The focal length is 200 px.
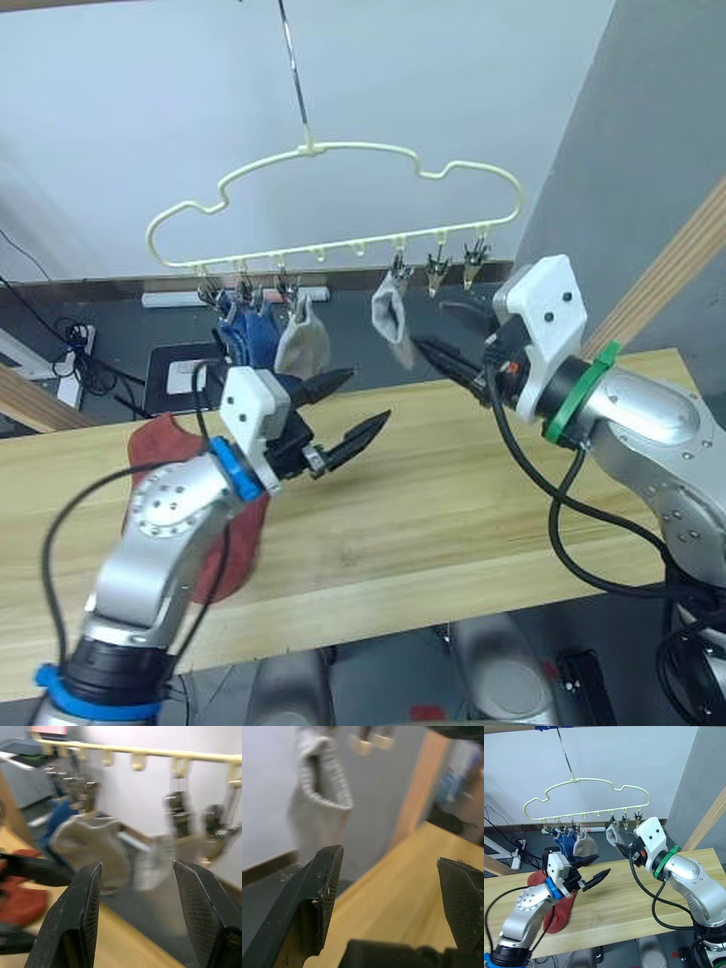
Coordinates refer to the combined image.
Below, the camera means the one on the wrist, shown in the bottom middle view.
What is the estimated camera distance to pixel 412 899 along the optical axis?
31.8cm

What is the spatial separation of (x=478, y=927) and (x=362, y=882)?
0.285 metres

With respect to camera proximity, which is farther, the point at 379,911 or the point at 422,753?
the point at 422,753

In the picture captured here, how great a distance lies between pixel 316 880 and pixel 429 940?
0.241 m

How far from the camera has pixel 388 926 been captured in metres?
0.274

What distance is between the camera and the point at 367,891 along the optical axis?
328mm

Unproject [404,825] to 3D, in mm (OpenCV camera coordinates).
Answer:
(105, -54, 501)

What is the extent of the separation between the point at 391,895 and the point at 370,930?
0.072 m

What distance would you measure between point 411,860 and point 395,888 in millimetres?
96

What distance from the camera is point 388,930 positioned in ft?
0.880

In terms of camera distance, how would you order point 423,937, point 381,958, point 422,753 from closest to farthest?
point 381,958, point 423,937, point 422,753

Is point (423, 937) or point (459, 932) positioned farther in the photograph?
point (423, 937)

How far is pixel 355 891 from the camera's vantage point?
1.075ft

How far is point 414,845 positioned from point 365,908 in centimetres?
22.7

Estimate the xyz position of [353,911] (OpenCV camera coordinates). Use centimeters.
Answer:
(-1.4, 9.5, 29.3)

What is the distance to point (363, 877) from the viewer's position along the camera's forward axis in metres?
0.355

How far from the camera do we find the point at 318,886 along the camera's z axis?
0.218ft

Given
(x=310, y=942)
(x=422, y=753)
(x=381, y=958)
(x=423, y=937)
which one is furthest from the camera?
(x=422, y=753)

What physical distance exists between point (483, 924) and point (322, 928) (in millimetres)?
53

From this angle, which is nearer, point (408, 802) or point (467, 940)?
point (467, 940)

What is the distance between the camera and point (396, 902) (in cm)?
31.1

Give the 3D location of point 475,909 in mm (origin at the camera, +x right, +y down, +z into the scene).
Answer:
(39, 22, 67)

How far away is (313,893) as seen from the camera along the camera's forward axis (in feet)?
0.210
